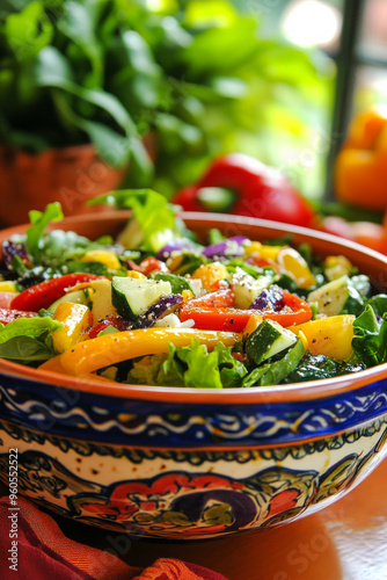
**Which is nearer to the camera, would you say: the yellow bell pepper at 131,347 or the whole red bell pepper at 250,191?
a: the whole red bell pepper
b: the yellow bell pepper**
b

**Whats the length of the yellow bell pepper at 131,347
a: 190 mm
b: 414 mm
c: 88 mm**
c

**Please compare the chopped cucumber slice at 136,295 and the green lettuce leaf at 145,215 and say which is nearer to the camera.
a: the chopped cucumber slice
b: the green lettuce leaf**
a

